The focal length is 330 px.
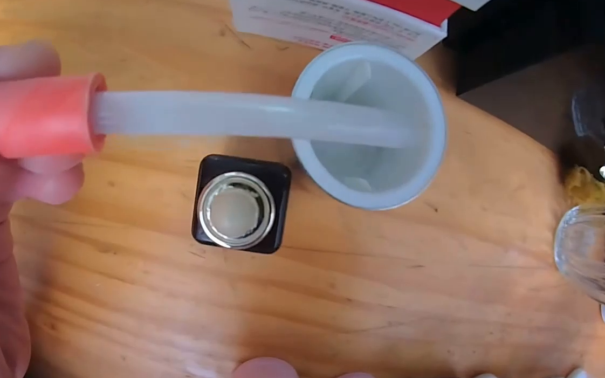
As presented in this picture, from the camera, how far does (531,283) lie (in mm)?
150

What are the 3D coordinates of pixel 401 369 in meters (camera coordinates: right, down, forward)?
(0.053, 0.087, 0.143)

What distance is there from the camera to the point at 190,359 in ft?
0.425

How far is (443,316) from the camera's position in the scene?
0.143 m

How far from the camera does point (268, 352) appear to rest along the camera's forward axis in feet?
0.441

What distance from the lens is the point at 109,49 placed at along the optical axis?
121 millimetres

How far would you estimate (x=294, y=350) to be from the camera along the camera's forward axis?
13.6cm

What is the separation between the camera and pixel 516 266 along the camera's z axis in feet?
0.486

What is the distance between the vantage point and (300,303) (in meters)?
0.135

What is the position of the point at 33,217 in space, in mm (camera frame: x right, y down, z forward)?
(-124, 11, 116)

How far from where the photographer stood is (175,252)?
0.419ft
